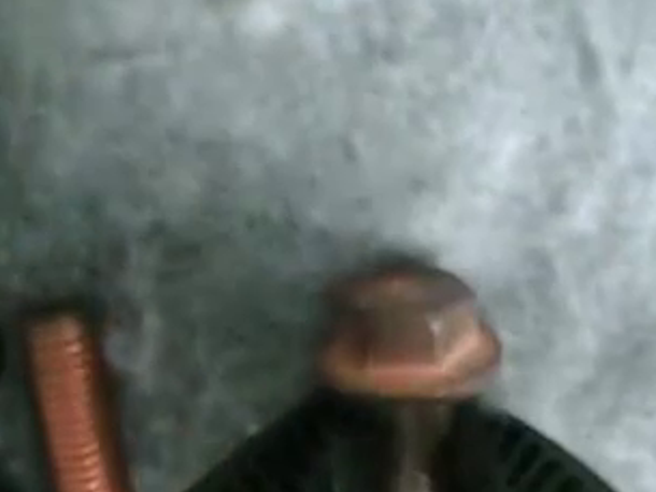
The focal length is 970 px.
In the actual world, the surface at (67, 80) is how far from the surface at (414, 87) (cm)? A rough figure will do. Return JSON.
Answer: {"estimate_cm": 4}
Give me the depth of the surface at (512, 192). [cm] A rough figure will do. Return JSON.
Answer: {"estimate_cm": 11}
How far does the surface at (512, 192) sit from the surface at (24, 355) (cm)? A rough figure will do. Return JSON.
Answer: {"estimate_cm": 6}
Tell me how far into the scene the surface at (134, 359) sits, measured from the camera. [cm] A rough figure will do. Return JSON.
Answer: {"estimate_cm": 12}
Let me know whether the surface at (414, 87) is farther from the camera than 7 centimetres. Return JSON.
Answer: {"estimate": true}
